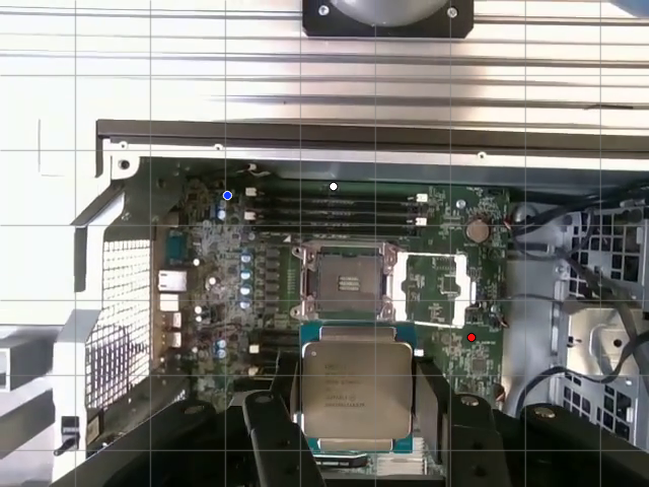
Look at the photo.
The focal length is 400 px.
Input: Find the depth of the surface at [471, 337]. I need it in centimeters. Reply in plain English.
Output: The image puts the surface at [471, 337] at a depth of 36.8 centimeters.
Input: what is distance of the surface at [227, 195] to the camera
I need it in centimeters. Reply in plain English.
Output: The surface at [227, 195] has a depth from the camera of 36.0 centimeters.
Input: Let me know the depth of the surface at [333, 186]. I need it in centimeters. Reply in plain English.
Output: The distance from the camera to the surface at [333, 186] is 36.1 centimeters.
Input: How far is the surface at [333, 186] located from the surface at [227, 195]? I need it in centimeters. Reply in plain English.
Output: distance from the surface at [333, 186] to the surface at [227, 195] is roughly 9.5 centimeters
